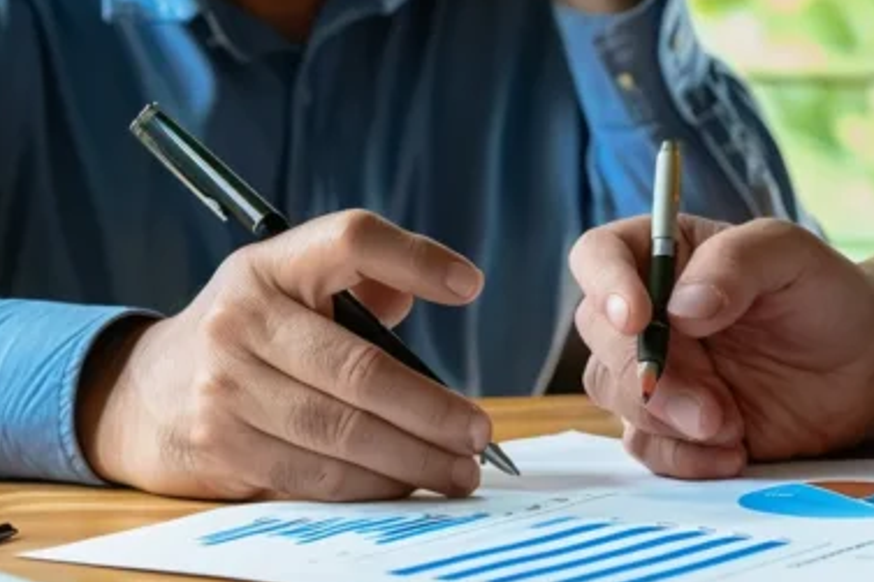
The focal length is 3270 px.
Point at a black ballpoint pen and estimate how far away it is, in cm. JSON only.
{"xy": [265, 228], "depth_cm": 97.1}
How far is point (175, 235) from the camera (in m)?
1.26
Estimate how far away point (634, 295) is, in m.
0.93
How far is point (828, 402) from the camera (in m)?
0.98
